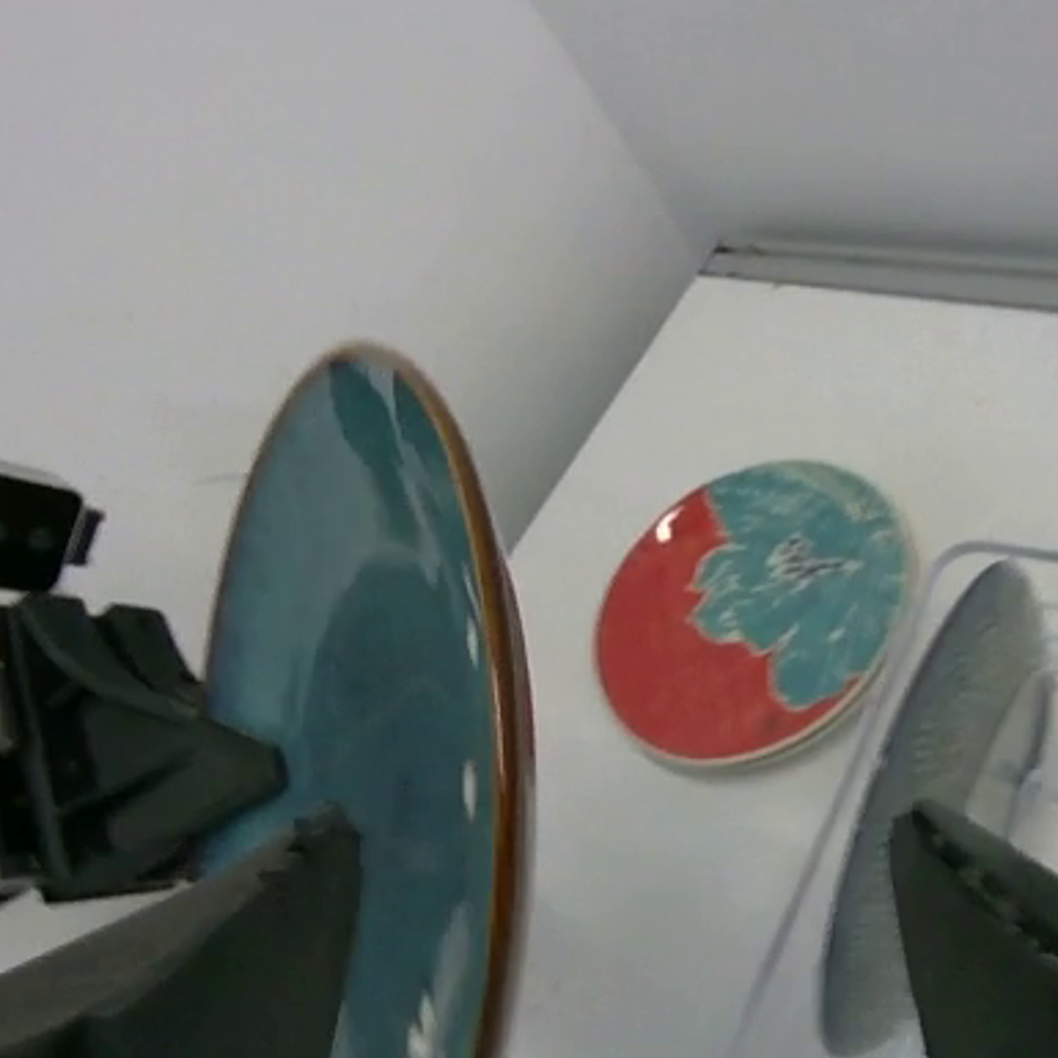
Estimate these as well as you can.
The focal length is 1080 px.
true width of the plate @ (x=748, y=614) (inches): 8
